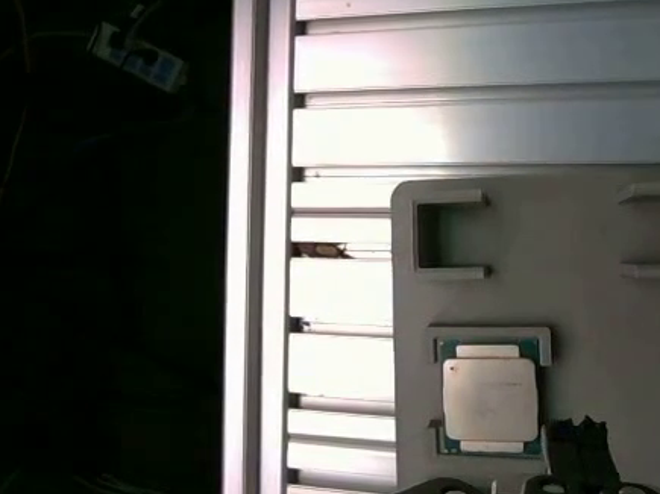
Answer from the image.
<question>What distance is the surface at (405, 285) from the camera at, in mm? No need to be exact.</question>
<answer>295 mm</answer>
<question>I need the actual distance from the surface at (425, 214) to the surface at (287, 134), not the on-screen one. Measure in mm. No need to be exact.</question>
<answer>93 mm</answer>
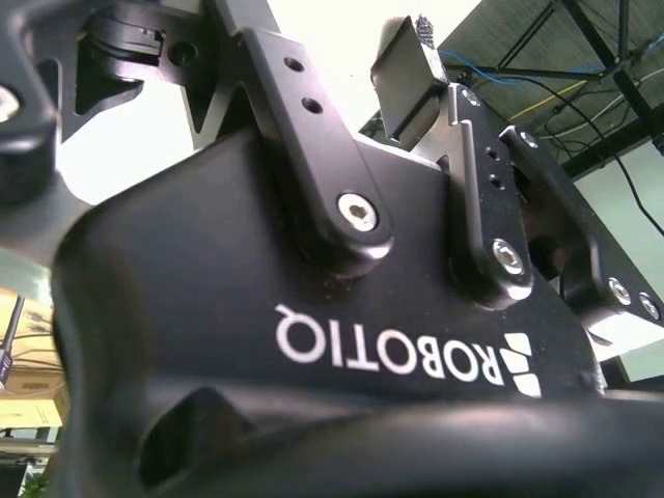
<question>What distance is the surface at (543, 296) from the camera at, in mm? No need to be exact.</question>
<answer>101 mm</answer>
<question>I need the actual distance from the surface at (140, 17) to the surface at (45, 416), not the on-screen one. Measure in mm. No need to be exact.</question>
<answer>1784 mm</answer>
